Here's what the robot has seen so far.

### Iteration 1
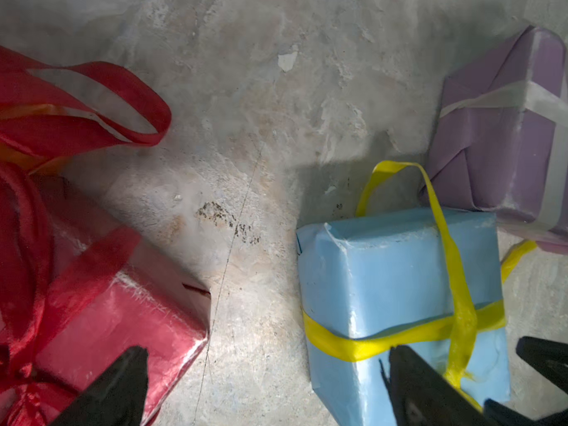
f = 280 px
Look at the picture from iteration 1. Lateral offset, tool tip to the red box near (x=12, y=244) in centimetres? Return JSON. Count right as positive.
{"right_cm": -11.7}

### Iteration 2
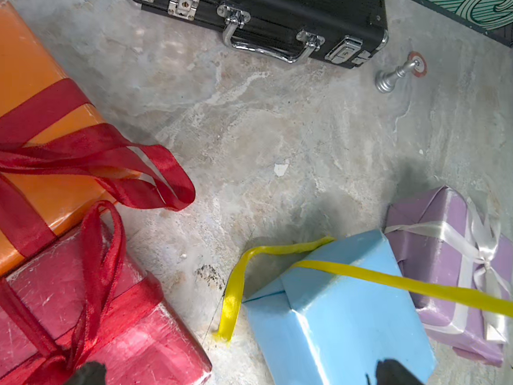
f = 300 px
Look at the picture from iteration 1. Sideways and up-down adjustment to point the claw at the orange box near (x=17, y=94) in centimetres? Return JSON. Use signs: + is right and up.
{"right_cm": -11.8, "up_cm": 6.9}
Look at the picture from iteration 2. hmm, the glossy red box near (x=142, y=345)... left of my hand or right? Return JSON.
{"result": "left"}

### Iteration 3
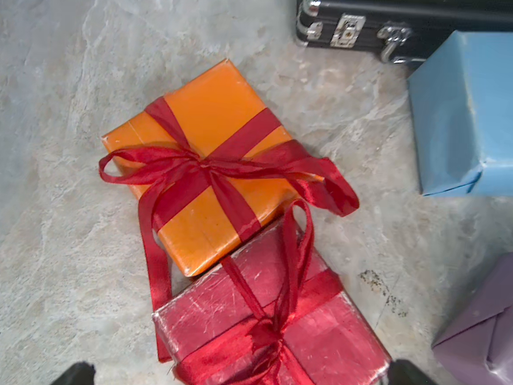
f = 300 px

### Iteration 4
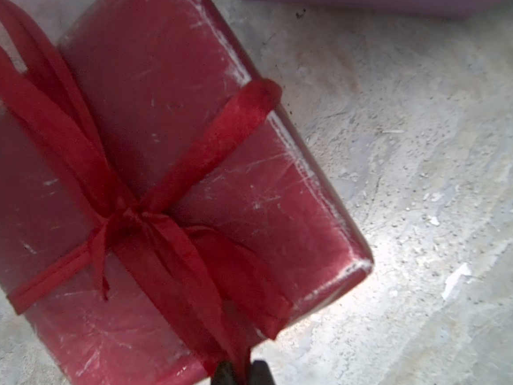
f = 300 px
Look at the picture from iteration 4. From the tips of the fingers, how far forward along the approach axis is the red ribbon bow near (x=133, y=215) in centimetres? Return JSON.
{"result_cm": 3.2}

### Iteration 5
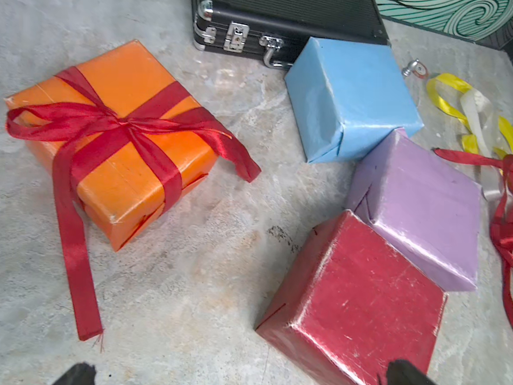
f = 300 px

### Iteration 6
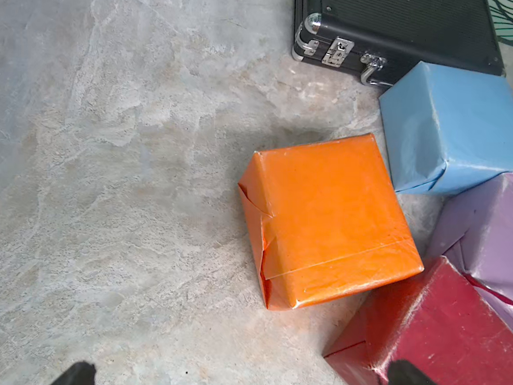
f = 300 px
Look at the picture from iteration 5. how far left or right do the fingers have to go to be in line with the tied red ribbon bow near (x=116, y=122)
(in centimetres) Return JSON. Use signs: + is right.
{"right_cm": -10.3}
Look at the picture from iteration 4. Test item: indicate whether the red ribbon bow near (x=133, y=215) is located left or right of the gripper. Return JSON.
{"result": "left"}
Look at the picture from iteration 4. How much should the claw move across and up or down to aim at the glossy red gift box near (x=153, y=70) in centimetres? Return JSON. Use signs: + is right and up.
{"right_cm": -3.1, "up_cm": 8.0}
